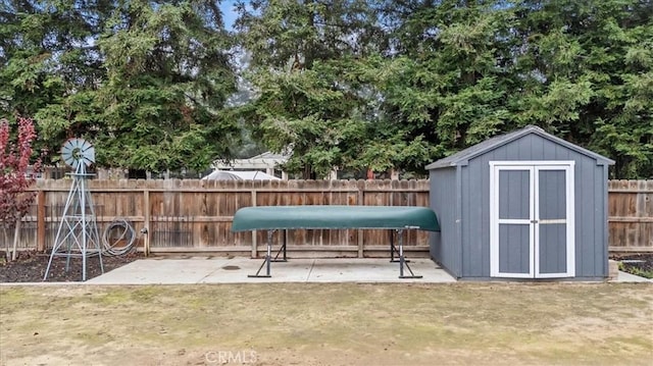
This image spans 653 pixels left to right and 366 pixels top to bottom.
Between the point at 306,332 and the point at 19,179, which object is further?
the point at 19,179

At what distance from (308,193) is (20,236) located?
5.61m

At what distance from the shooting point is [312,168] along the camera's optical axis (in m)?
9.90

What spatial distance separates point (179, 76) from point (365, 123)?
176 inches

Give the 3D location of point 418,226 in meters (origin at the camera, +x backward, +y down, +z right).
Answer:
(-7.42, 0.69, 1.46)

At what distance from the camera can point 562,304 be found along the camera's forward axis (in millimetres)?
5605

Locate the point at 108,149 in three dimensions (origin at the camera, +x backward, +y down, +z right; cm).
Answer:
(-995, -72, -463)

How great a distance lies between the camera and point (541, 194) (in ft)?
22.1

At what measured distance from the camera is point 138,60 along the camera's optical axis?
31.2 ft

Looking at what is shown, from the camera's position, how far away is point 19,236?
898 centimetres

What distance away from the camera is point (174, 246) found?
9234 mm

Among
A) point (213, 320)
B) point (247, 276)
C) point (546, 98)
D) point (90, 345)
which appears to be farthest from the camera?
point (546, 98)

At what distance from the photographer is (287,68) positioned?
32.5ft

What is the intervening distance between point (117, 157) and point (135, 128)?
0.72m

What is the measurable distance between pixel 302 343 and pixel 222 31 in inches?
341

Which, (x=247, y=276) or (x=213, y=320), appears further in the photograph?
(x=247, y=276)

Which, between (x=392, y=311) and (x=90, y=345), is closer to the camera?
(x=90, y=345)

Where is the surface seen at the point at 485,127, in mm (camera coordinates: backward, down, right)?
(-9500, -1117, 3216)

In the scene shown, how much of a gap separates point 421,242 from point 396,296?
3.26 meters

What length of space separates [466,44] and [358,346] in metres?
7.30

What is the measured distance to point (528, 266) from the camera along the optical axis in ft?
22.1

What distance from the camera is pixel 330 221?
7.43 m

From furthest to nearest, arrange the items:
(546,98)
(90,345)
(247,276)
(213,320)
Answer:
(546,98) > (247,276) > (213,320) > (90,345)
